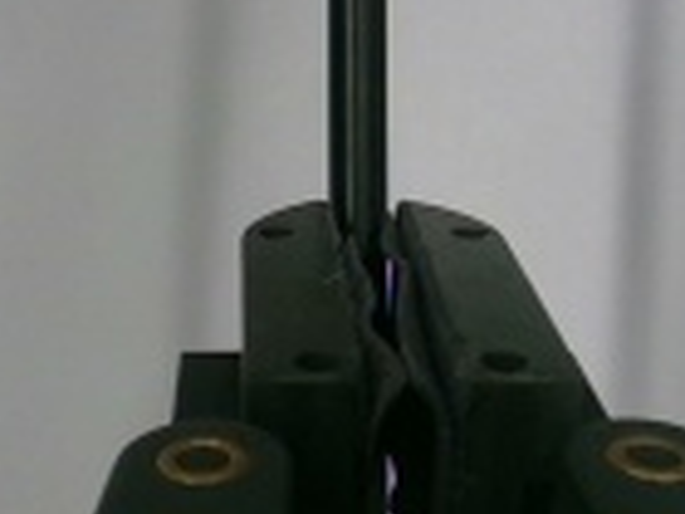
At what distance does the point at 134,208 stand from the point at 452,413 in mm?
132

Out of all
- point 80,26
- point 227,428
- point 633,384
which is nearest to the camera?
point 227,428

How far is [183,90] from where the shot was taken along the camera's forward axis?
210 millimetres

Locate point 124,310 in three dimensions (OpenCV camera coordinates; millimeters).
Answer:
(-41, 10, 200)

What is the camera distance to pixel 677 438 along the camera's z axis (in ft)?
0.262

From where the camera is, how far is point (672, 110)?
0.666 ft

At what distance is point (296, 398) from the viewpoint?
81 mm

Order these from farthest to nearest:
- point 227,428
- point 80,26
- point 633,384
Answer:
point 80,26
point 633,384
point 227,428

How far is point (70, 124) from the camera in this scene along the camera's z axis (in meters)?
0.209

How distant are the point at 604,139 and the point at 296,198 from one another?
0.059 m

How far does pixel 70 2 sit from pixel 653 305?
0.128 metres

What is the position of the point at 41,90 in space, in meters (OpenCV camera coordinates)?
(-0.060, -0.033, 0.211)

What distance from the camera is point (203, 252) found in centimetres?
20.2

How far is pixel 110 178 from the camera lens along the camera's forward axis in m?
0.206

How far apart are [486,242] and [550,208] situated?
0.097m

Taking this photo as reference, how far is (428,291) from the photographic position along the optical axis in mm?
97

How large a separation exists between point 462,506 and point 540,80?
13.6 cm

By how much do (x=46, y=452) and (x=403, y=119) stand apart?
0.092 metres

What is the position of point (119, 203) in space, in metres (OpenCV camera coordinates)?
(-0.043, -0.010, 0.205)

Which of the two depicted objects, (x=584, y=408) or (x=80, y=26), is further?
(x=80, y=26)

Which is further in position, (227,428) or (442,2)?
(442,2)

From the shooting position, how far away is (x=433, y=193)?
7.95 inches

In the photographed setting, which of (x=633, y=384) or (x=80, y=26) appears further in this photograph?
(x=80, y=26)
